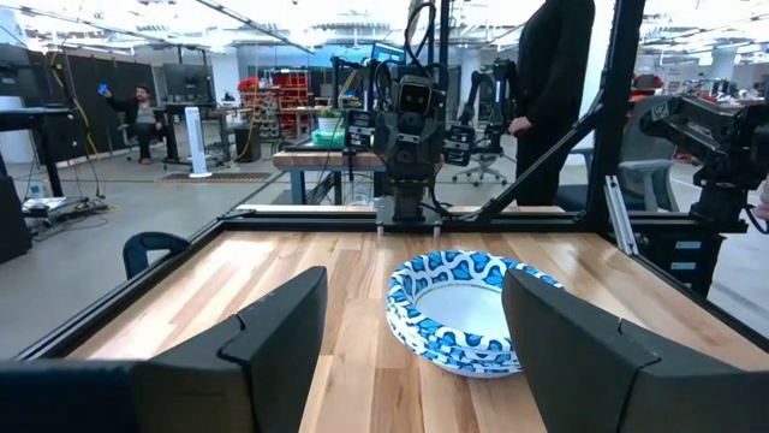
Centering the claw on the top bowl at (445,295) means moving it 0.06m right and 0.18m down.
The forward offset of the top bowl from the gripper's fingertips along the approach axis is 0.30m.
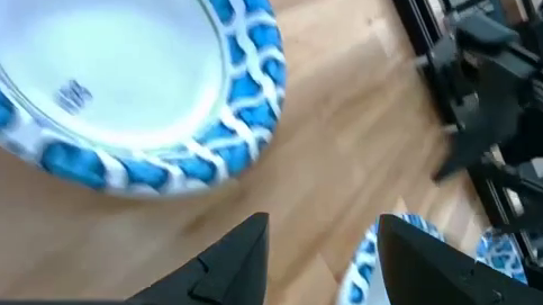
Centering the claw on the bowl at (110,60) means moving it 0.11m left and 0.04m up.
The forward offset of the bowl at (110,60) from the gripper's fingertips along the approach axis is 0.11m.
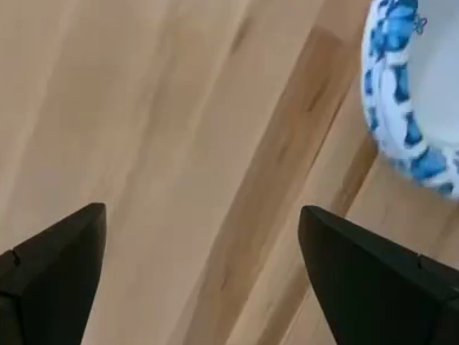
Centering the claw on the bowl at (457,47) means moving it 0.18m right and 0.04m up.
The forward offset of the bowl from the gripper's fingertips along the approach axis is 0.17m.
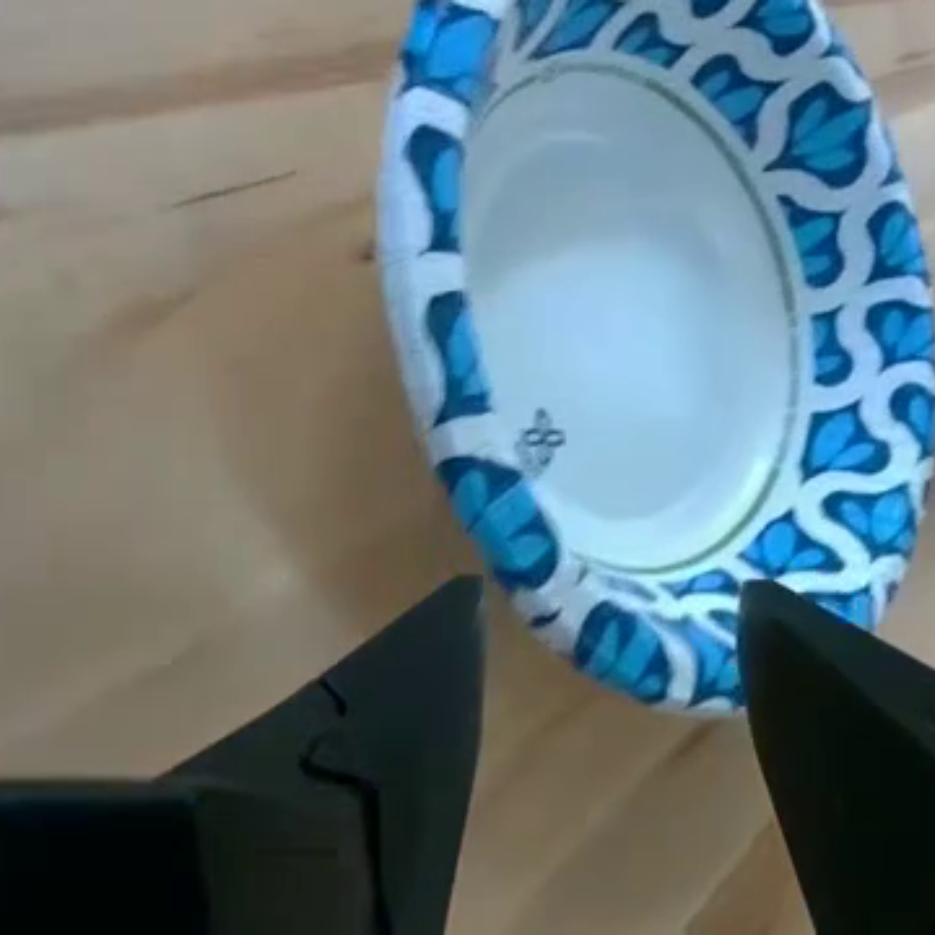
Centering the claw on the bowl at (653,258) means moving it 0.02m right and 0.03m up.
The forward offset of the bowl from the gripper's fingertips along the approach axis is 0.14m.
